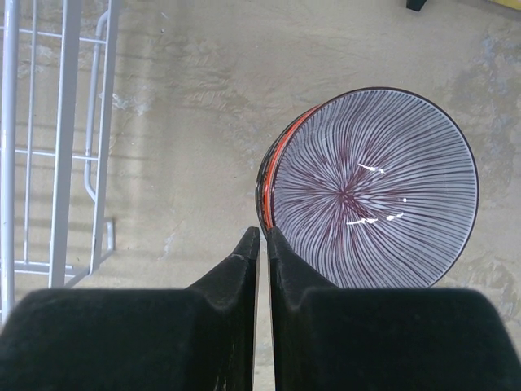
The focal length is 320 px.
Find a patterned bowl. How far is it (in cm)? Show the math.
Location: (368, 186)
Opposite edges: (290, 125), (461, 250)
Apparent span = √((461 - 290)² + (250 - 125)²) = 212 px
Physical span ≈ 11.6 cm
Depth = focal length · physical span / apparent span = 320 · 11.6 / 212 = 17.5 cm
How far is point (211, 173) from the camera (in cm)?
28.9
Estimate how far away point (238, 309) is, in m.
0.060
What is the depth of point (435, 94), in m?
0.298
